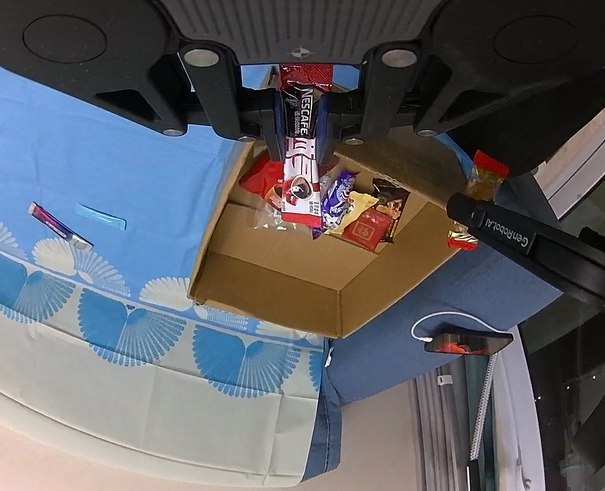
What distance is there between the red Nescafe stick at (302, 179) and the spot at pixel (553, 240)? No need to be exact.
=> ~11 centimetres
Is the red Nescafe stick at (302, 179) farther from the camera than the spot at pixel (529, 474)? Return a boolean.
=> False
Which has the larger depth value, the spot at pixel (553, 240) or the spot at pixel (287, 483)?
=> The spot at pixel (287, 483)
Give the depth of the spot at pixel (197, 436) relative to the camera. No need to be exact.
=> ~64 centimetres
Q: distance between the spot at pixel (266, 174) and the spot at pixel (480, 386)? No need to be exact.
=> ~88 centimetres
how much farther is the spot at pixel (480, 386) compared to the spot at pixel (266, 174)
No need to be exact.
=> ~44 centimetres
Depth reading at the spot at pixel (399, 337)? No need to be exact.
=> ~57 centimetres
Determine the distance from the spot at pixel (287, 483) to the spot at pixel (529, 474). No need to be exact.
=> ~82 centimetres
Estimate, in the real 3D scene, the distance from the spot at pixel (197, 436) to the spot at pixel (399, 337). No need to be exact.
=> ~49 centimetres
